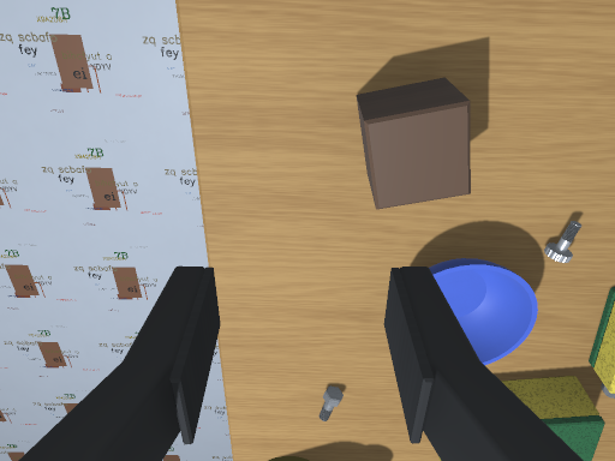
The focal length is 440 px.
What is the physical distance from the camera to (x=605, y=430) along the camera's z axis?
0.356m

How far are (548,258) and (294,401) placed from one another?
0.677 feet

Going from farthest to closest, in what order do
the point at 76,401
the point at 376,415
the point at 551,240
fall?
1. the point at 76,401
2. the point at 376,415
3. the point at 551,240

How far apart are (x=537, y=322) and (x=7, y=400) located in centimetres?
171.6

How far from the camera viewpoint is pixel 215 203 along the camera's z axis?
252mm

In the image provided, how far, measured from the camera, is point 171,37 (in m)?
0.877

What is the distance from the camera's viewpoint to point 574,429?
293 millimetres

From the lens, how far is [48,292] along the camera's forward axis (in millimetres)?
1225

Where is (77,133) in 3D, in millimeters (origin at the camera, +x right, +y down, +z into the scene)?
(-509, -214, 984)

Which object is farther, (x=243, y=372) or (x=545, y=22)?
(x=243, y=372)

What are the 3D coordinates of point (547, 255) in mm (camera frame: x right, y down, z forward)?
(138, 14, 256)

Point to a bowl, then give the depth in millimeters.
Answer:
(488, 304), 280 millimeters

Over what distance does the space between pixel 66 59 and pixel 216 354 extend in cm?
87.6

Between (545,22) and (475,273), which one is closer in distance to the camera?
(545,22)

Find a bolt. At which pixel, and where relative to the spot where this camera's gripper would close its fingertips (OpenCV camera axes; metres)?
(561, 246), offset (0.146, -0.004, 0.164)

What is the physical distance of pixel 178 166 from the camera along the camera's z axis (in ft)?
3.352

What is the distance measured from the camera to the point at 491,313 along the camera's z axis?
0.280 m

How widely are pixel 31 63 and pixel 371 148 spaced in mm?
977

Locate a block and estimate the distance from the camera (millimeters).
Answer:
(416, 142), 186 millimeters

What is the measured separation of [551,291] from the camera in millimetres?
282
